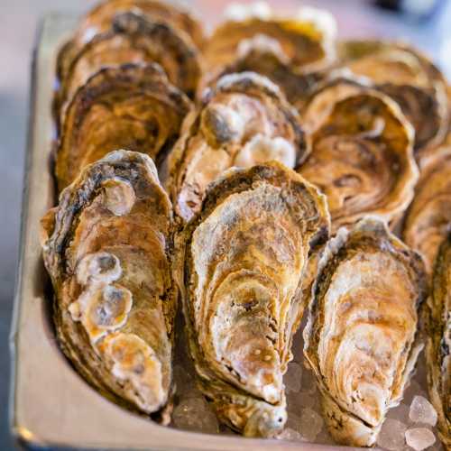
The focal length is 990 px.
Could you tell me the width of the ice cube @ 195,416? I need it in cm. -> 1.6
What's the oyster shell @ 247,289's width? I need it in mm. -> 45
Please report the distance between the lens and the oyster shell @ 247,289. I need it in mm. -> 352
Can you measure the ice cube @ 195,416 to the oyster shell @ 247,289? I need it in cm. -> 4.8
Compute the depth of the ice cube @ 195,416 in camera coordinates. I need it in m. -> 0.344
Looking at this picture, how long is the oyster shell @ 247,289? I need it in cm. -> 9.5
